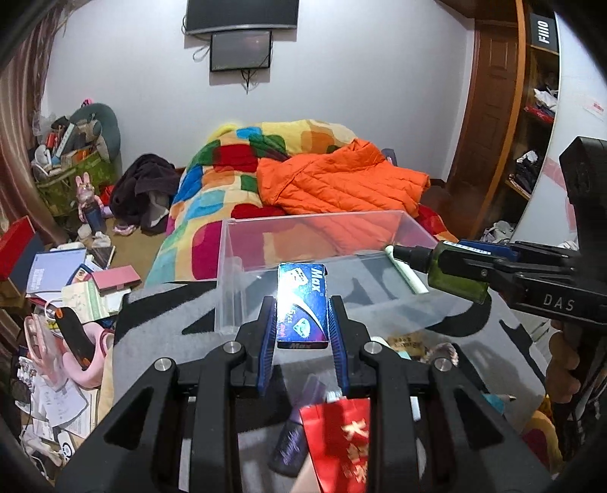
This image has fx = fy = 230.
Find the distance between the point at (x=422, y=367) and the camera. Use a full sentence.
Along the camera's viewing axis, the point at (x=422, y=367) is 6.7 cm out.
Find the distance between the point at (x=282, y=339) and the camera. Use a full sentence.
Along the camera's viewing axis, the point at (x=282, y=339) is 10.8 cm out.
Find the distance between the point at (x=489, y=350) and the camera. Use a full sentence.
Along the camera's viewing axis, the point at (x=489, y=350) is 20.3 cm out.
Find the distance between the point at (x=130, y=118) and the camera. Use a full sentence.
Along the camera's viewing axis, the point at (x=130, y=118) is 113.2 cm out.
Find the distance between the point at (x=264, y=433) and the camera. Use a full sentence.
Along the camera's viewing axis, the point at (x=264, y=433) is 14.4 cm out.
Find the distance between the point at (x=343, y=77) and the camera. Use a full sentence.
Along the camera's viewing axis, the point at (x=343, y=77) is 137.9 cm out.
